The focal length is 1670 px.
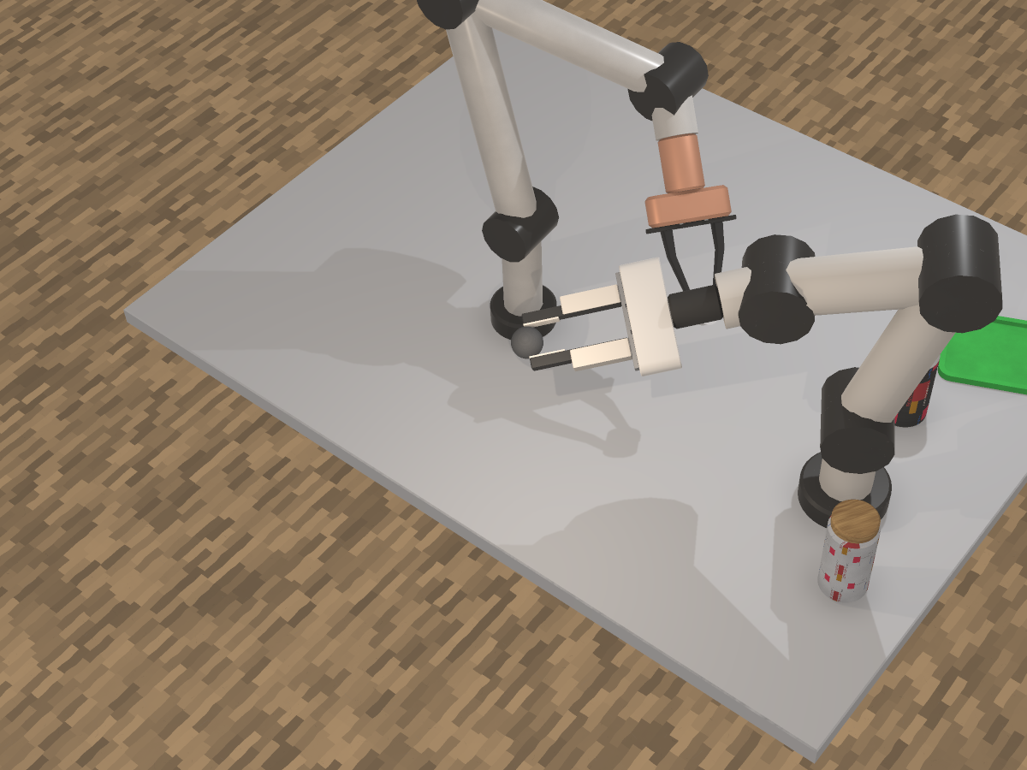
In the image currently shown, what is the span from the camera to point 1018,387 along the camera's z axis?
227.7 cm

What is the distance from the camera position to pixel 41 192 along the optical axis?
3.749m

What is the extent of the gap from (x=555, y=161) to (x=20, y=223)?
5.118 ft

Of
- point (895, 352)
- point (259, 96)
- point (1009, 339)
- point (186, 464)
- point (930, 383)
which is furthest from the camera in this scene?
point (259, 96)

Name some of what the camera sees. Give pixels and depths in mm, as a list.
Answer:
- ball (526, 342): 2018 mm

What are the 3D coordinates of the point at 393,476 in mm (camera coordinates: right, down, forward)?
(-160, 122, 2218)

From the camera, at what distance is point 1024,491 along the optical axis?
10.207 ft

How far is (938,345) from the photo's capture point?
1.897 meters

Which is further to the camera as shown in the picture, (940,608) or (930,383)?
(940,608)

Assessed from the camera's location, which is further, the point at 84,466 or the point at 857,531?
the point at 84,466

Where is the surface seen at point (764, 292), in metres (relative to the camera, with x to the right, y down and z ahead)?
(0.293, -0.108, 1.946)

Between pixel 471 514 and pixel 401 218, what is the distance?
58.1cm

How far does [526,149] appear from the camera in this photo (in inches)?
104.44

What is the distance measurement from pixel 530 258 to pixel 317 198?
465mm

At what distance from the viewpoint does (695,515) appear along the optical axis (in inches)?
85.09

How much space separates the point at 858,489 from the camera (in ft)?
6.916

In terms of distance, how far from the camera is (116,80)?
13.161ft

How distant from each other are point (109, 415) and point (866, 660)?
180.0 centimetres
